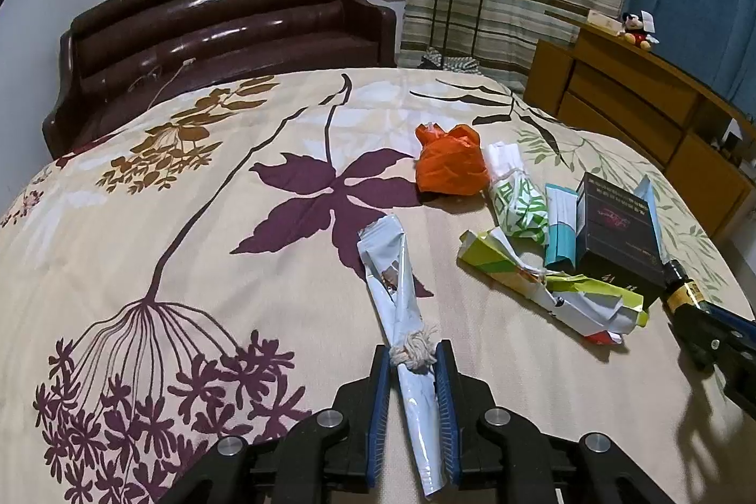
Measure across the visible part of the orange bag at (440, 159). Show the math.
Actual size ≈ 3.7 cm
Edge pixels: (417, 160), (483, 159)
Apparent size = sqrt((483 - 417)^2 + (160 - 159)^2) = 66 px
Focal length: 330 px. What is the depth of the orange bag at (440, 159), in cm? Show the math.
Depth = focal length * actual size / apparent size = 330 * 3.7 / 66 = 18.5 cm
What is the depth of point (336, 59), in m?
1.371
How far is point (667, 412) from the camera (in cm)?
11.6
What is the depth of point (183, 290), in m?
0.131
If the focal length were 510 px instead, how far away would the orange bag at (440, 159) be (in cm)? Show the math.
Depth = focal length * actual size / apparent size = 510 * 3.7 / 66 = 28.6 cm
